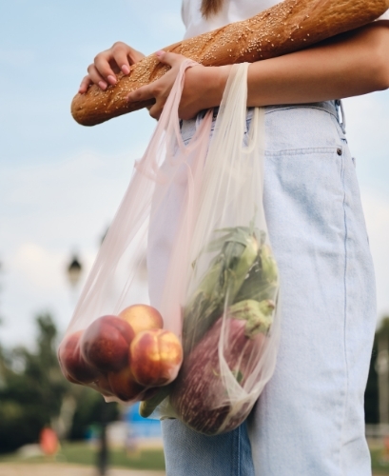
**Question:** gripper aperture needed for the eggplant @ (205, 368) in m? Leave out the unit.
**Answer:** 0.1

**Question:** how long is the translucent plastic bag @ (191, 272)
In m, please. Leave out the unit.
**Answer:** 0.5

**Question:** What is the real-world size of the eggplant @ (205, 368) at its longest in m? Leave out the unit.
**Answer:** 0.2

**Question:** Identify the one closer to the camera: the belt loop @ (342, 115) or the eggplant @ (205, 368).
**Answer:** eggplant

